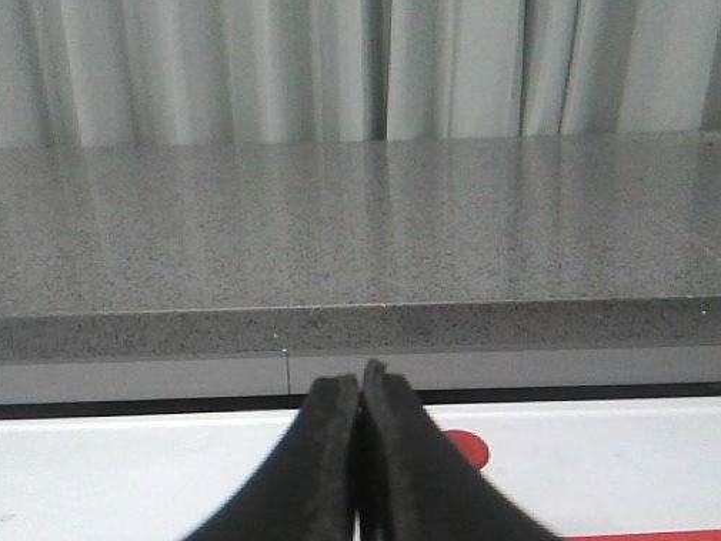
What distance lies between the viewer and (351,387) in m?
0.120

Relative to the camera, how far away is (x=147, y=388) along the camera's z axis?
0.600 m

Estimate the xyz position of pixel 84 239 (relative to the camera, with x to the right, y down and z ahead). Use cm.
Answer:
(-28.8, -3.3, 73.3)

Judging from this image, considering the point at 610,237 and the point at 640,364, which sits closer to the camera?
the point at 640,364

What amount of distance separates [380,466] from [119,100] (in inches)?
46.35

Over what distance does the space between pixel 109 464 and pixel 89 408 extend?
0.086 metres

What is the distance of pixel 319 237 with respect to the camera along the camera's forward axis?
720mm

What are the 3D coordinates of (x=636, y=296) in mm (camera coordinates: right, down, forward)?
(221, 20, 565)

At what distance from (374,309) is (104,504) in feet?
0.793

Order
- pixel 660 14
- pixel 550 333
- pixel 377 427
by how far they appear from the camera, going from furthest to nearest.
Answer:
pixel 660 14 → pixel 550 333 → pixel 377 427

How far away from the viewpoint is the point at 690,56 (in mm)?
1193

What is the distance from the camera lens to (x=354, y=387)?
4.76 inches

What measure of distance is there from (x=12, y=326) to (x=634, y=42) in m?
1.077

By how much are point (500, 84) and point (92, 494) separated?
0.936 meters

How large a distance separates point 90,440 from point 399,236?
34.3 centimetres

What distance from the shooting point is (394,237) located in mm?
714

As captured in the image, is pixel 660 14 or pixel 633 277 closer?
pixel 633 277

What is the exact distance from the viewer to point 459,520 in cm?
7.4

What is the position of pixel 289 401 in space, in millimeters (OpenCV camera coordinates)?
(-62, 114, 608)

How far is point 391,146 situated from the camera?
1153 mm

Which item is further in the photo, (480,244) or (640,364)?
(480,244)

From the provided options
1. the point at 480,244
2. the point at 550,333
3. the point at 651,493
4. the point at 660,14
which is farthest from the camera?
the point at 660,14

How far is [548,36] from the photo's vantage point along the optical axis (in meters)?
1.161
